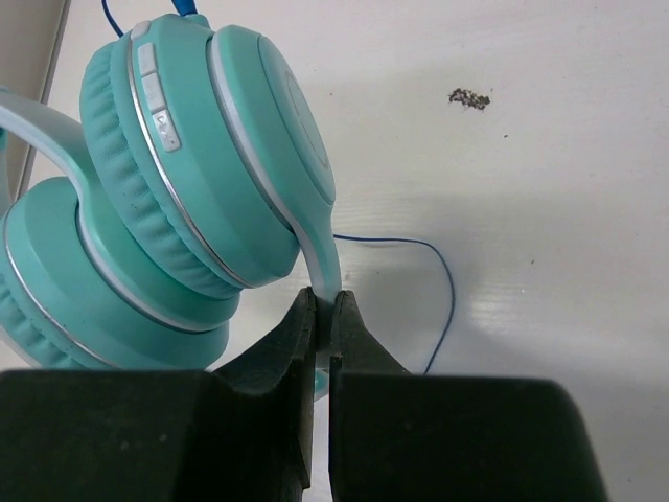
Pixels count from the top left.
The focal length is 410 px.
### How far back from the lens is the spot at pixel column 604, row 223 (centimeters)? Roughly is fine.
24 centimeters.

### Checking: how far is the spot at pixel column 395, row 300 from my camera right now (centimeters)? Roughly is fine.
28 centimeters.

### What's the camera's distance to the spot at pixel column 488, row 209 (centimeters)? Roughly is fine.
27 centimeters.

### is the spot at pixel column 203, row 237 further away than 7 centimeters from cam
Yep.

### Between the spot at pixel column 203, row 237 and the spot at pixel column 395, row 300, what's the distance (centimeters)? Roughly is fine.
19 centimeters.

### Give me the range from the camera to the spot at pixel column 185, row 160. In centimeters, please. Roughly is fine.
10 centimeters.

